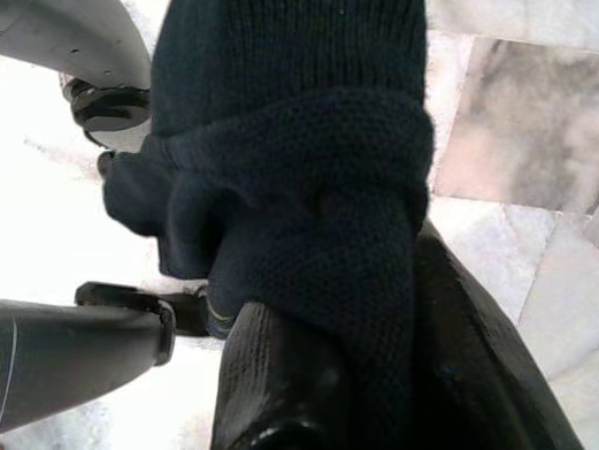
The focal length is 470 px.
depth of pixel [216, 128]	7.0cm
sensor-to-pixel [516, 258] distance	80.6cm
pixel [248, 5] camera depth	6.4cm
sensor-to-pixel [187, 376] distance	76.7cm
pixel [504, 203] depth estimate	81.7cm
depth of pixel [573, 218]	81.9cm
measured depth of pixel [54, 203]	79.9cm
